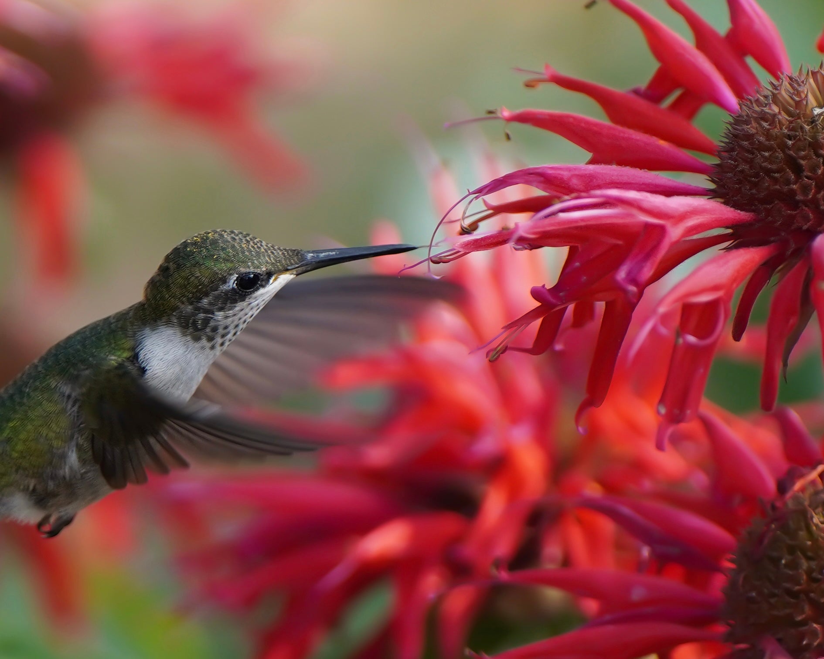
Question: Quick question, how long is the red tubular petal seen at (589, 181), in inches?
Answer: 1.2 inches.

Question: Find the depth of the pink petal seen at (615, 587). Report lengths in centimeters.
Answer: 21.9 centimeters.

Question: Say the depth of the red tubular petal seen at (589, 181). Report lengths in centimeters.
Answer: 20.1 centimeters.

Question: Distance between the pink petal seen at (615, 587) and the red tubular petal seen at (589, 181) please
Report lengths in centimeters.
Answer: 5.7 centimeters.

